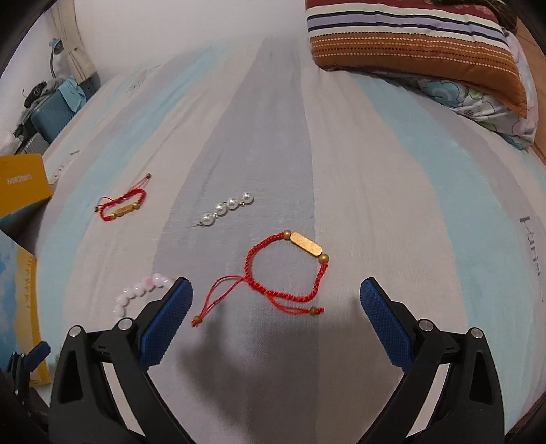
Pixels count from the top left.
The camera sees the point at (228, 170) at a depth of 9.2 inches.
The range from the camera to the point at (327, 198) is 7.9 inches.
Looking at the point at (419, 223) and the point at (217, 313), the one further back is the point at (419, 223).
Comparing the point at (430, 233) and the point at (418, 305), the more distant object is the point at (430, 233).
